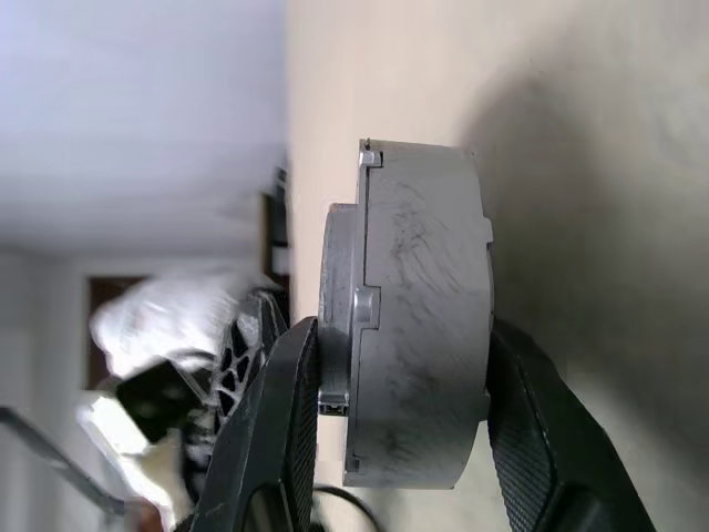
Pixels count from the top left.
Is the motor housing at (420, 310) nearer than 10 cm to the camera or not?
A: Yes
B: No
A
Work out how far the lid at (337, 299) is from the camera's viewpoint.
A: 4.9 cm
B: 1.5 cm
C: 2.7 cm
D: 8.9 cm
D
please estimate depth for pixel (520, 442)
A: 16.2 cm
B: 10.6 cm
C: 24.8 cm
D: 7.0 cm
D
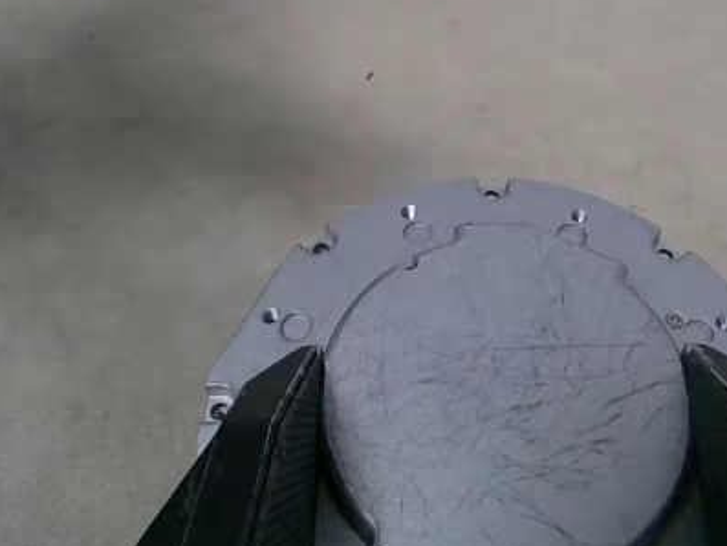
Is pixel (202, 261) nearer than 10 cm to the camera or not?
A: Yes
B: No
B
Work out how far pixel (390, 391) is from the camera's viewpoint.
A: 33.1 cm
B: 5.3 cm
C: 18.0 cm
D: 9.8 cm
D
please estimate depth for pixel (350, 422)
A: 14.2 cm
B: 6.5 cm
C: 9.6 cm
C
